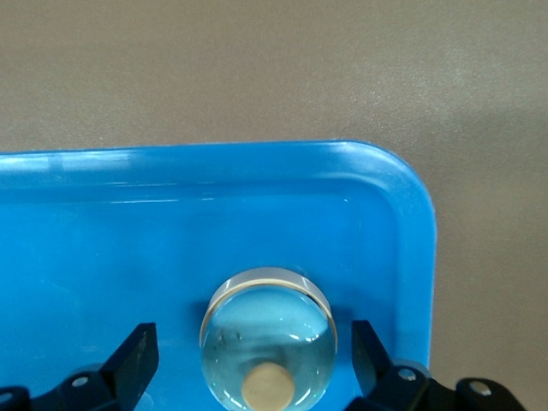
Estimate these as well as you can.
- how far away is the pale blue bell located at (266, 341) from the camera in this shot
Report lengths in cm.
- about 12.8 cm
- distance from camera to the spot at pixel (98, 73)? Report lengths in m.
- about 0.147 m
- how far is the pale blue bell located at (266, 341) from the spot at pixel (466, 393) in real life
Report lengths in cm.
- about 6.7 cm
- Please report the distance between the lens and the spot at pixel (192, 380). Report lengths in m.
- about 0.172 m
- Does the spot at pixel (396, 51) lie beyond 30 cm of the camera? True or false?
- false
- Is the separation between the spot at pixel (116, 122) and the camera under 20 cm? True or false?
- true
